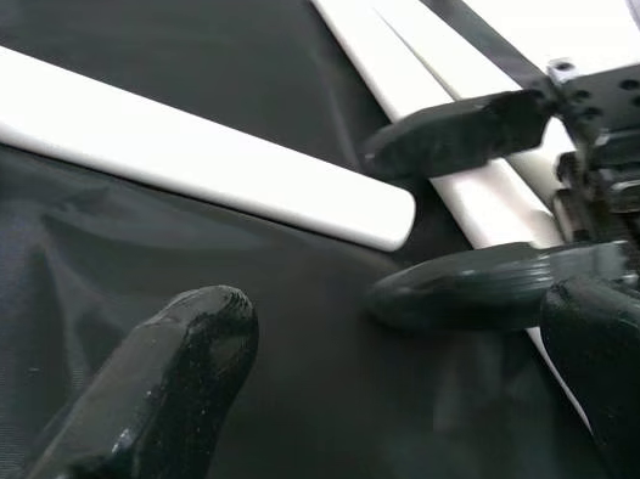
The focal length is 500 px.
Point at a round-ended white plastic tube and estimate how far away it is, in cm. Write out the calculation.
Location: (197, 162)
Endpoints: (168, 189), (194, 116)
Span in pixels = √((194 - 168)² + (189 - 116)²) = 77 px
True span ≈ 2.4 cm
Depth = focal length · true span / span in pixels = 500 · 2.4 / 77 = 15.6 cm
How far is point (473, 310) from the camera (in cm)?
13.1
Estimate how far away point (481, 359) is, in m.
0.172
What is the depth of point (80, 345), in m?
0.121
